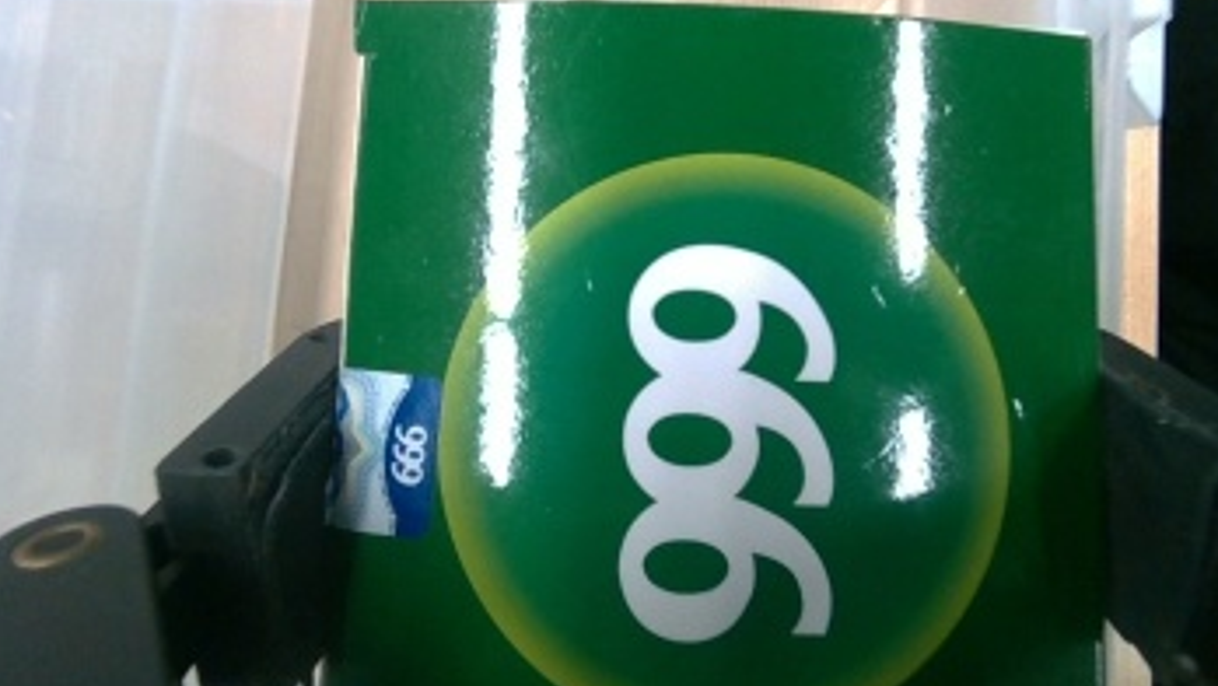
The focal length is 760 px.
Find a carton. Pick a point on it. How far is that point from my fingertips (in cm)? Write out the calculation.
Where the fingertips would meet: at (681, 358), depth ~ 11.4 cm
Carton: at (715, 376), depth ~ 7.3 cm
Ahead = object depth - fingertip depth = 7.3 - 11.4 = -4.1 cm
Right of the fingertips ~ 0.0 cm
Down from the fingertips ~ -0.1 cm
Total distance = sqrt(ahead**2 + right**2 + down**2) = sqrt((-4.1)**2 + 0.0**2 + (-0.1)**2) = 4.1 cm
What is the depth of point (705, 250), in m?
0.073
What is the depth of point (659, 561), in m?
0.073
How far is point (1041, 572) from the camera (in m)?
0.073
